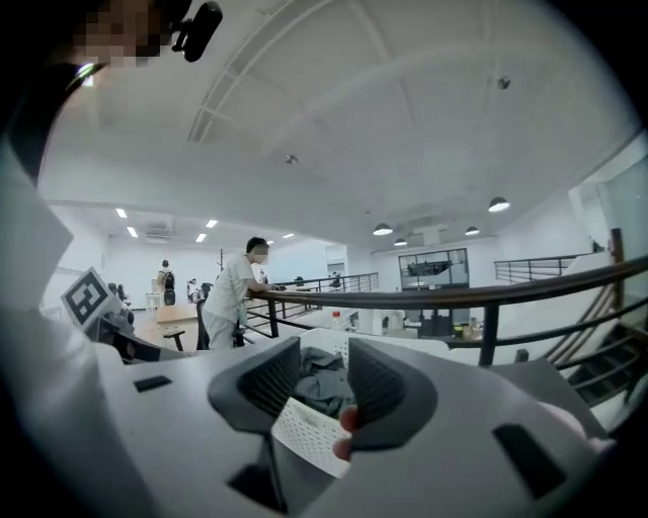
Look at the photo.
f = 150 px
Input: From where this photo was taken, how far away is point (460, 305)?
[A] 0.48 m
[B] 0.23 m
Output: [A]
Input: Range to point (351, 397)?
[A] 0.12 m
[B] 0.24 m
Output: [B]
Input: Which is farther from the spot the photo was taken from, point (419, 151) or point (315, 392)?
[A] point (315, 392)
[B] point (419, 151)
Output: [B]
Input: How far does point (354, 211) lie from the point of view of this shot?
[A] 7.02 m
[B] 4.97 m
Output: [B]
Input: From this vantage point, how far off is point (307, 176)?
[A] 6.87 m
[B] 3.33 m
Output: [B]
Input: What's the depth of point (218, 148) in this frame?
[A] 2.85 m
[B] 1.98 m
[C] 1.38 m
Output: [B]
